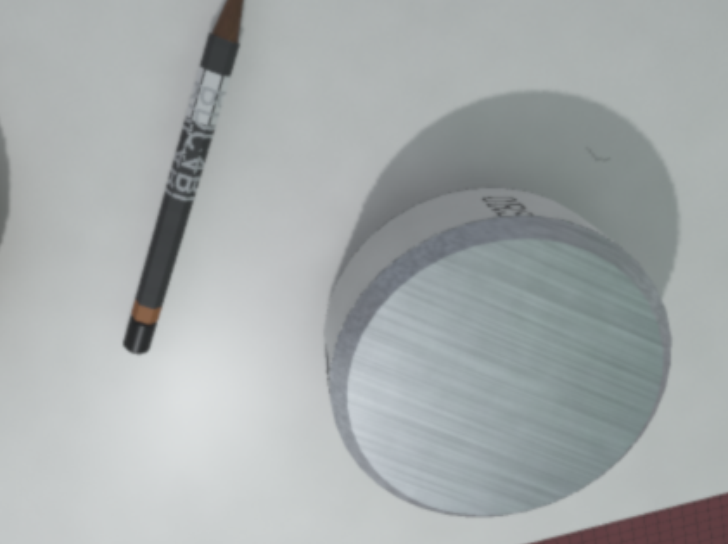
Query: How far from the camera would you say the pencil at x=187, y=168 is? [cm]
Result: 17.9 centimeters
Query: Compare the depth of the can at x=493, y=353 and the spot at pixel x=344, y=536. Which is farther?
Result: the spot at pixel x=344, y=536
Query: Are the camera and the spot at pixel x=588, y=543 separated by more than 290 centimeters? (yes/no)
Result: no
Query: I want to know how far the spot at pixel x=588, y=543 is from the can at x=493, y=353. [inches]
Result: 49.7 inches
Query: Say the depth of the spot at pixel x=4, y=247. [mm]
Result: 188 millimeters
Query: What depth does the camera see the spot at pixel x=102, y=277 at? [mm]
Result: 194 millimeters
